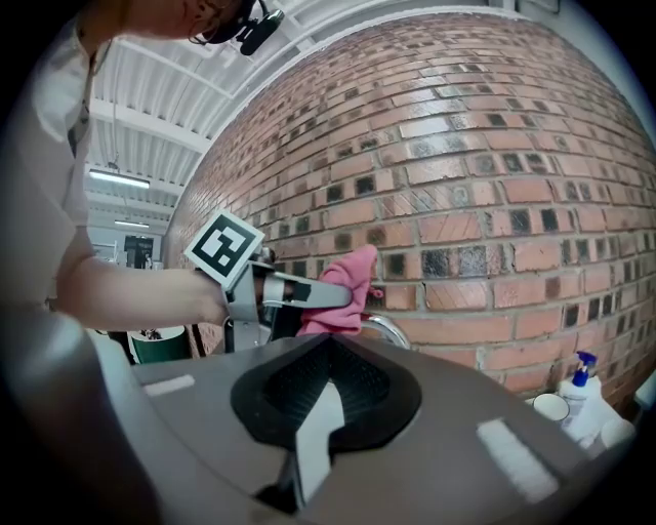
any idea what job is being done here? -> It looks like someone is using a hand-held gripper to hold a pink cloth, maybe for wiping something.
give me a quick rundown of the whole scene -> Fisheye view from a gripper next to a red brick wall, with a person's arm on the left and a pink cloth near the middle. A white bottle with a blue pump top sits at the lower right by some white cups or similar containers. The ceiling is white and ribbed, with strip lights on the left.
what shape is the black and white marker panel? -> It's a flat square, tilted so it looks a bit like a diamond.
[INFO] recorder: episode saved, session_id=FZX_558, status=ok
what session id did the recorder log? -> FZX_558
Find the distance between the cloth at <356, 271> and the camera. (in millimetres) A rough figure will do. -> 199
